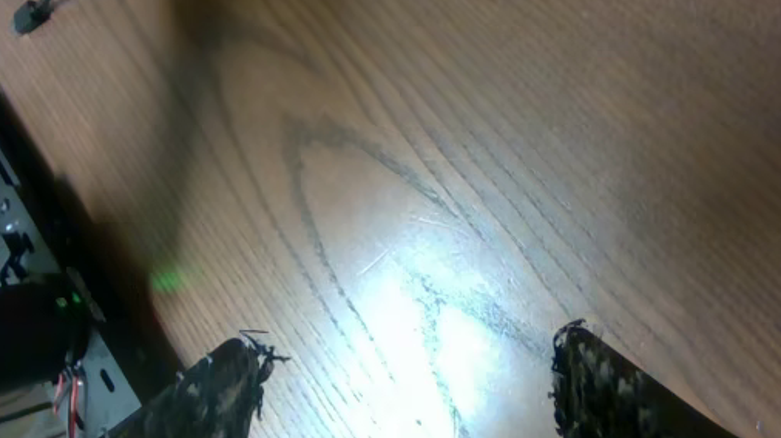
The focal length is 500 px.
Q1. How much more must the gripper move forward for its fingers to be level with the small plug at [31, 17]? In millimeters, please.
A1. 308 millimeters

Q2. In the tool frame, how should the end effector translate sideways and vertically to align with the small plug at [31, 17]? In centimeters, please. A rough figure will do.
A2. 26 centimeters left; 4 centimeters up

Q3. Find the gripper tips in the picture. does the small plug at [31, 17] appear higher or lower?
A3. higher

